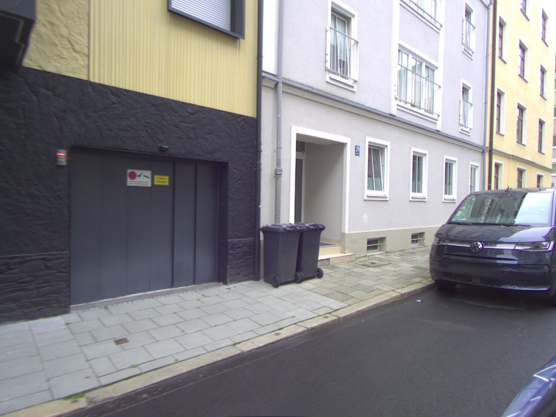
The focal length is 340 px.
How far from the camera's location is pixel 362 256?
8889 millimetres

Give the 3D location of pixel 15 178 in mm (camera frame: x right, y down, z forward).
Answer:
(-3154, -344, 4052)

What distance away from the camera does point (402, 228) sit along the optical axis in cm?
1029

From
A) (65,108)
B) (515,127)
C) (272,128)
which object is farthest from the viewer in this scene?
(515,127)

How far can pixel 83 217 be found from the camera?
4.87m

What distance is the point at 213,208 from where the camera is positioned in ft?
20.8

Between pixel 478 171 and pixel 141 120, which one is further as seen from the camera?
pixel 478 171

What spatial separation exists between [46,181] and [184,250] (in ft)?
7.77

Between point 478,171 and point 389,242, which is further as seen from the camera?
point 478,171

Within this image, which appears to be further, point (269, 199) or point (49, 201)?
point (269, 199)

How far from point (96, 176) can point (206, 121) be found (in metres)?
1.94

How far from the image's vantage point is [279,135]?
6.78 metres

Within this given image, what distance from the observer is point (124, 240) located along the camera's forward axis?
5.28 meters

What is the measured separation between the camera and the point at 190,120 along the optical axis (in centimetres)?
564

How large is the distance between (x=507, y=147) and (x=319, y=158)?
1257cm

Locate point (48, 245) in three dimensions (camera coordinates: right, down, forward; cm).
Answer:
(-293, 45, 432)

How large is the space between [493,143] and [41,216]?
664 inches

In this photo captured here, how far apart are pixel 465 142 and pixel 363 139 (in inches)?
258

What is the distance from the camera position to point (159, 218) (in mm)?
5685

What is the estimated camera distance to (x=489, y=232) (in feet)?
18.7

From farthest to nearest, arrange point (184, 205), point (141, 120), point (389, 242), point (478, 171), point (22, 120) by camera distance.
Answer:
1. point (478, 171)
2. point (389, 242)
3. point (184, 205)
4. point (141, 120)
5. point (22, 120)

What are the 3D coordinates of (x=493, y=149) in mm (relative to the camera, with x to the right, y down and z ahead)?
(9404, -2467, 15339)

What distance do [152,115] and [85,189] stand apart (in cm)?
143
